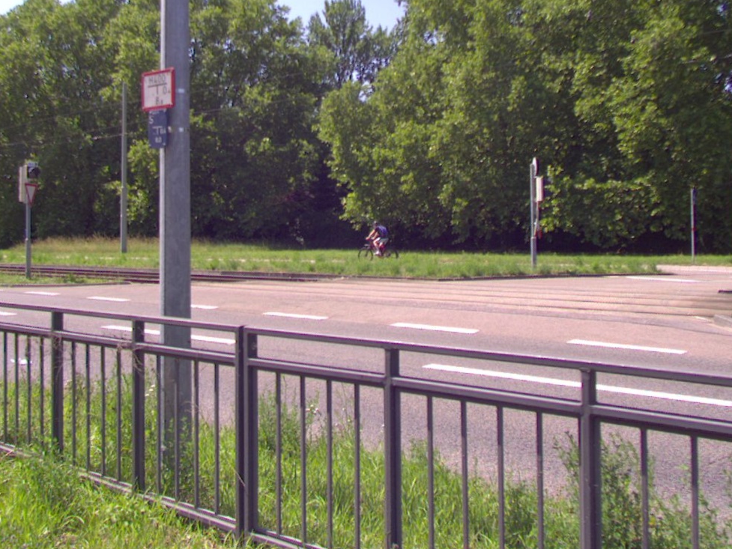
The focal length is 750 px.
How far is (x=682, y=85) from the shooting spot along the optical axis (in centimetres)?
3588

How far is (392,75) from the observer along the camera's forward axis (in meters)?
47.1

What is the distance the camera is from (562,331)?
37.7 ft

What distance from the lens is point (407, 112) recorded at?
50.2 metres

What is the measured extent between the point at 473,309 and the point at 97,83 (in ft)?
177

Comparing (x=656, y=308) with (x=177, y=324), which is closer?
(x=177, y=324)

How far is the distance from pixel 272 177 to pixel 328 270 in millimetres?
31207

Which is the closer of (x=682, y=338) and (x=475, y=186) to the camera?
(x=682, y=338)

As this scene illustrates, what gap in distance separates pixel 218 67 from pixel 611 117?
32.0m

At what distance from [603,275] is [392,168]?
69.9 feet

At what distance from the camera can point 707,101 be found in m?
36.5

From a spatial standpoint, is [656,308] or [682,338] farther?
[656,308]

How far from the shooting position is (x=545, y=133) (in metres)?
44.7

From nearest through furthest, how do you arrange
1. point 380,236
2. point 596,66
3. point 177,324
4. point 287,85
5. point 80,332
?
1. point 80,332
2. point 177,324
3. point 380,236
4. point 596,66
5. point 287,85

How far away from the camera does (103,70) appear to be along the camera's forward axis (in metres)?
68.1

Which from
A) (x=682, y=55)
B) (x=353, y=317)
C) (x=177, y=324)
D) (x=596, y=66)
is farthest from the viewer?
(x=596, y=66)

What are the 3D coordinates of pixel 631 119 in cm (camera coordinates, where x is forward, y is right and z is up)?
(3684, 1271, 732)

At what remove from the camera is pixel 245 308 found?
49.3 ft

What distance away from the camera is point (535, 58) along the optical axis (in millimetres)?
43700

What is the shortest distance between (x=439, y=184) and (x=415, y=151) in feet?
11.6

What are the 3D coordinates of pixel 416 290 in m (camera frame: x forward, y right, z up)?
(18.84, 1.23, -0.39)

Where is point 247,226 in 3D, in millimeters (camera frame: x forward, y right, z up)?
(64453, -10373, 4091)

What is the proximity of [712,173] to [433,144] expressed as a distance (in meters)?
13.9
